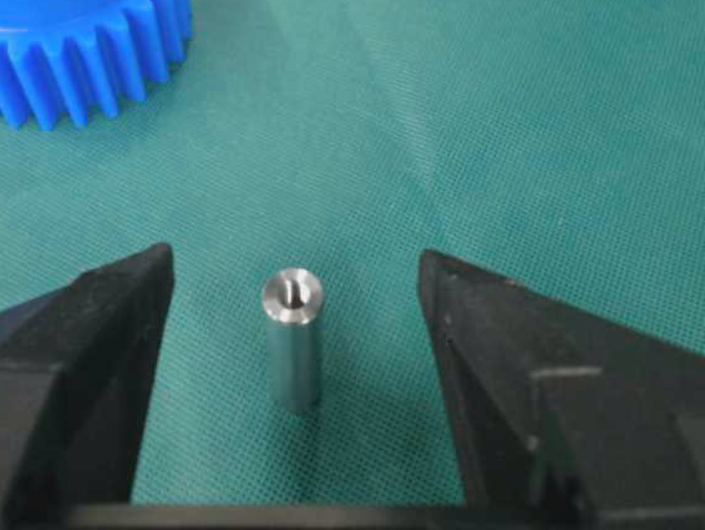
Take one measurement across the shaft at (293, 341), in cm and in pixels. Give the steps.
Physical span ≈ 1.1 cm
Edge pixels: (268, 341), (320, 341)
Apparent span = 320 - 268 = 52 px
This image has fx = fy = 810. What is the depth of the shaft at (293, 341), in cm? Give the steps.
Distance = focal length × physical span / apparent span = 810 × 1.1 / 52 = 17.1 cm
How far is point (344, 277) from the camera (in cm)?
20.7
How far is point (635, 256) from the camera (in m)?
0.209
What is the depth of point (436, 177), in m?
0.223
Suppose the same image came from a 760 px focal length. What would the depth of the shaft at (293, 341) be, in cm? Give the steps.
Distance = focal length × physical span / apparent span = 760 × 1.1 / 52 = 16.1 cm
